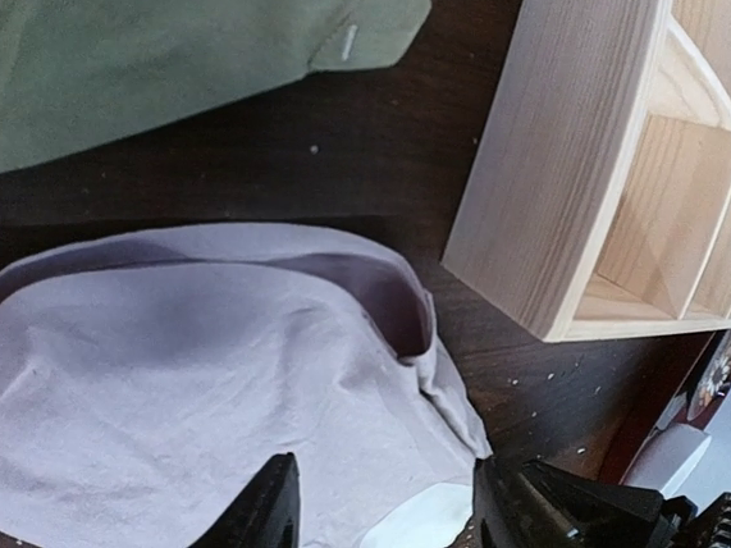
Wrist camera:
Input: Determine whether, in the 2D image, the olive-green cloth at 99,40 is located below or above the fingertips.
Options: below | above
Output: above
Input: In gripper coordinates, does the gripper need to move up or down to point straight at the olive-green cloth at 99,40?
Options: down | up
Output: up
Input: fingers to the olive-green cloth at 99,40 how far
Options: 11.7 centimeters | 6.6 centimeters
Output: 11.7 centimeters
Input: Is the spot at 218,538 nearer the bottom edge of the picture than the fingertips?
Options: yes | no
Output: yes
